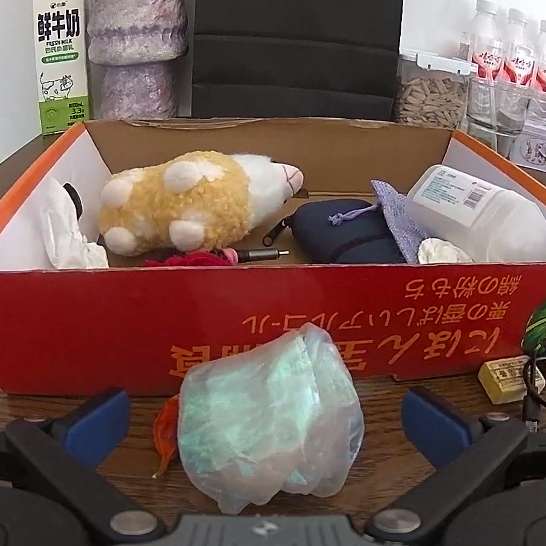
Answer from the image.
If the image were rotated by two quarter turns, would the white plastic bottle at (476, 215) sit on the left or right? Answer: left
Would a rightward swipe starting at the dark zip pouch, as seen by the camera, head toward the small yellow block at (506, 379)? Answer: yes
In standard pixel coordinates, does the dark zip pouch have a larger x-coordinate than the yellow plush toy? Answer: yes
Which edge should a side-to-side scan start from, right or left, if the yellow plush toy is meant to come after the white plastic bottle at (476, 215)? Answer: right
